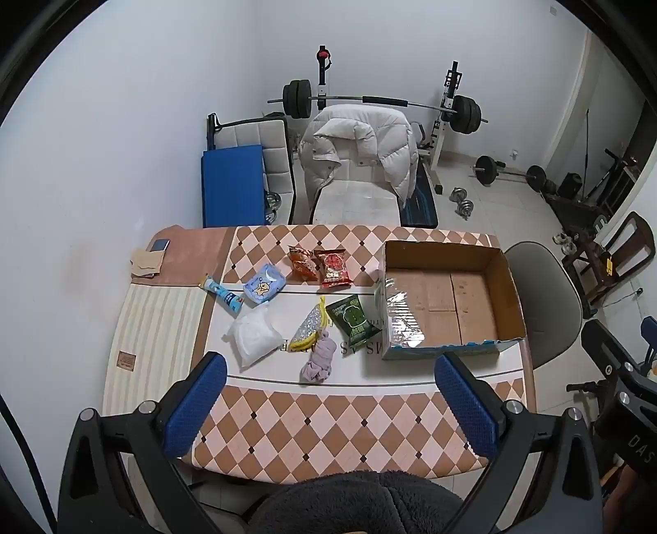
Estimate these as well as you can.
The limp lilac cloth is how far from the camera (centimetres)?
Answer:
51.8 centimetres
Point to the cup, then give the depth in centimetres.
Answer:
cup not found
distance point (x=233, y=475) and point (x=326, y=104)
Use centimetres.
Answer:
210.5 centimetres
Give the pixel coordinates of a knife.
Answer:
not found
